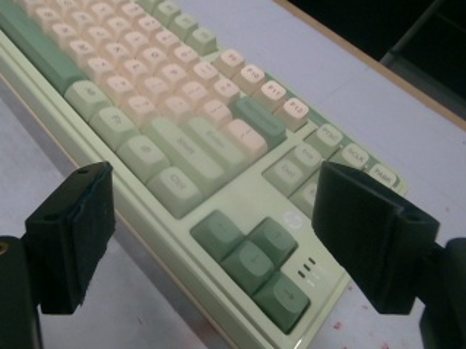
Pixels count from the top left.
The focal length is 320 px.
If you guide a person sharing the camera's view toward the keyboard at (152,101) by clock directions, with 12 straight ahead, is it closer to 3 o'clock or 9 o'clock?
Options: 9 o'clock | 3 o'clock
9 o'clock
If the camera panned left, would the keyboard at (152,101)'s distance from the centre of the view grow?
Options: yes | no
no
